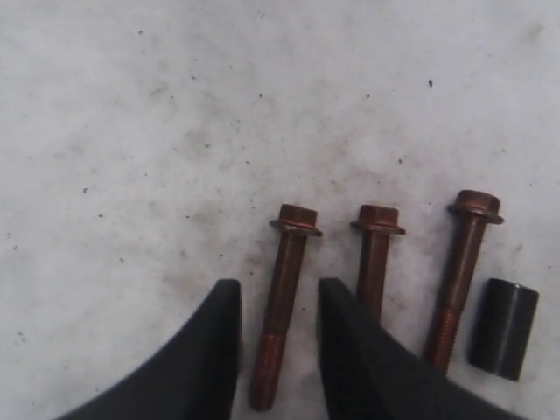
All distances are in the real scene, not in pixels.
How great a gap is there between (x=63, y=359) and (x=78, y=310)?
0.018 metres

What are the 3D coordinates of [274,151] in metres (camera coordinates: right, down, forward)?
(-0.002, -0.015, 0.170)

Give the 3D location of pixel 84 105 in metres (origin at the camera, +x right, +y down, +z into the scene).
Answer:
(-0.074, -0.032, 0.164)

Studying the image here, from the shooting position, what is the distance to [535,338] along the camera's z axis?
0.567 ft

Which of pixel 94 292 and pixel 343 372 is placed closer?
pixel 343 372

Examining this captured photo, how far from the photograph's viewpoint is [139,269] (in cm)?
16.0

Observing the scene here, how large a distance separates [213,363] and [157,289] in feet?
0.292

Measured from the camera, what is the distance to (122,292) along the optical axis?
0.159 meters

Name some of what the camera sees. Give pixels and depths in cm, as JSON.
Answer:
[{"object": "black sleeve", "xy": [504, 329], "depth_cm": 15.8}]

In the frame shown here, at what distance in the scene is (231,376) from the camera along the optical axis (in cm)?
10.0

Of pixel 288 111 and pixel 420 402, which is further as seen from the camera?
pixel 288 111

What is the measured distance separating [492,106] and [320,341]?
0.128m

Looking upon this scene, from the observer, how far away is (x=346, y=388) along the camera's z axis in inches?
3.43

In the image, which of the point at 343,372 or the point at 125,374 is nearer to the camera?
the point at 343,372

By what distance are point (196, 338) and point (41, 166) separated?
0.366ft

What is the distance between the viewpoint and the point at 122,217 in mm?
162

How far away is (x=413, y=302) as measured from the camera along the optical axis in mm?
169

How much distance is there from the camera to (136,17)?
6.68 inches
